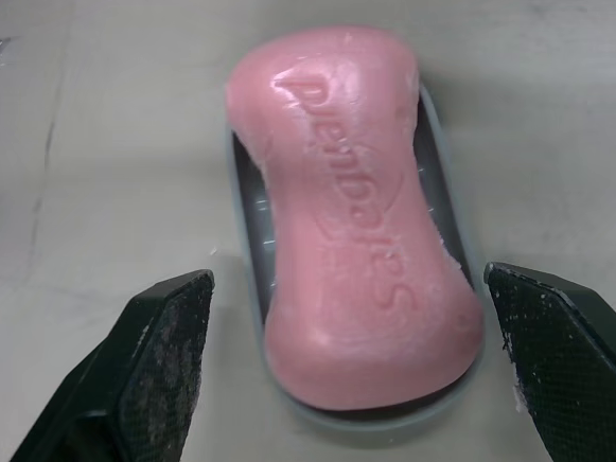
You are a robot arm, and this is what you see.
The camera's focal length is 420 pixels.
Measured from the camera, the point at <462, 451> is 9.1 cm away.
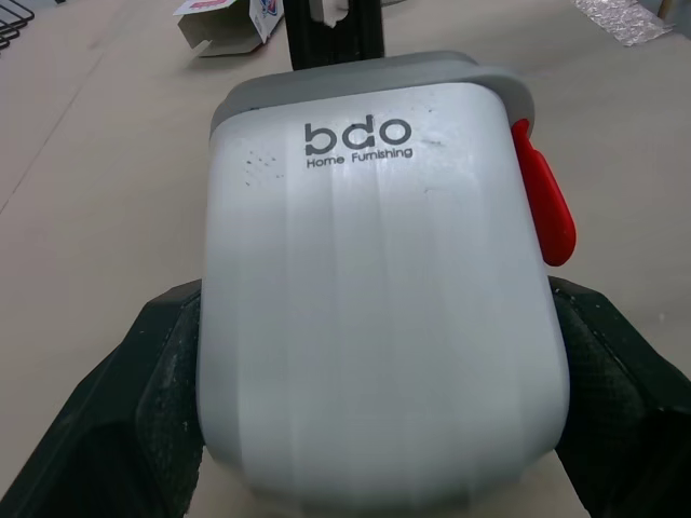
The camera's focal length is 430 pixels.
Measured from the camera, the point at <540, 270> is 6.7 cm away.
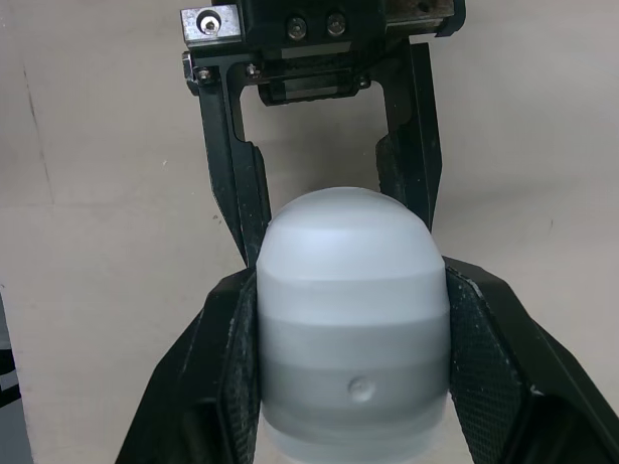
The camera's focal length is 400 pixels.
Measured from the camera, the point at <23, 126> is 17.4 cm away.
